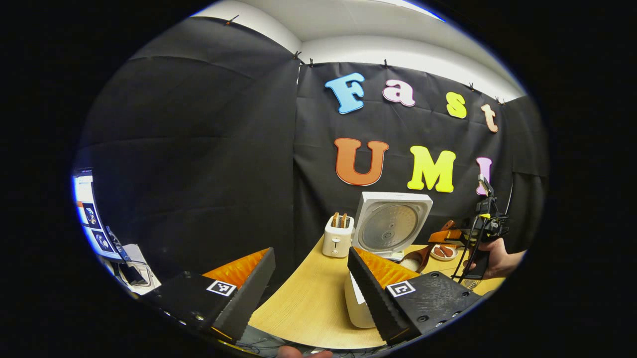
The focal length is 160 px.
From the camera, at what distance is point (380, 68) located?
76.2cm

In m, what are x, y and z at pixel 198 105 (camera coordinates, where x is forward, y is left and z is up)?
(0.405, 0.443, 0.322)

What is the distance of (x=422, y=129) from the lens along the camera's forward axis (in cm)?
76.5

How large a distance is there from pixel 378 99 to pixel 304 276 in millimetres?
1099

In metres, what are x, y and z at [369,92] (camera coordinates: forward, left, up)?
(0.815, -0.328, 0.626)

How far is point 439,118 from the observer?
28.00 inches

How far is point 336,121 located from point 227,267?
94.8cm

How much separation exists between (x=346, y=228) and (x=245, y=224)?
0.468 meters

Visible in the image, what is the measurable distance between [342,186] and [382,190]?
0.239 m

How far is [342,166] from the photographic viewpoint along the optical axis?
35.51 inches

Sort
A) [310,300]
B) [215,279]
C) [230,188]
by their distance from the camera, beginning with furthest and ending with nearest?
[230,188]
[310,300]
[215,279]

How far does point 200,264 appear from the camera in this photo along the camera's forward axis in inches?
17.97

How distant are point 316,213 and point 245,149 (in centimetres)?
58.8

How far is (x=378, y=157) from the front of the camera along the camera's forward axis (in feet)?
2.808

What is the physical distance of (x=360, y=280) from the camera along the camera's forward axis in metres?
0.102

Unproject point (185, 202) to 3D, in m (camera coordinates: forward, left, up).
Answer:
(0.433, 0.484, -0.092)

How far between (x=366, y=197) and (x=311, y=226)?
691 millimetres

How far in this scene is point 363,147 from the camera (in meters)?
0.871

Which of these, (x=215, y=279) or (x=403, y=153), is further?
(x=403, y=153)

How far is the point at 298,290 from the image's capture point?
392 millimetres

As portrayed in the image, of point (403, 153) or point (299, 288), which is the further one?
point (403, 153)

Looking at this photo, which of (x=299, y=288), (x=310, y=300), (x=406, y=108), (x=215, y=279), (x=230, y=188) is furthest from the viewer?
(x=406, y=108)

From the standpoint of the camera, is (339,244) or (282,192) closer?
(339,244)
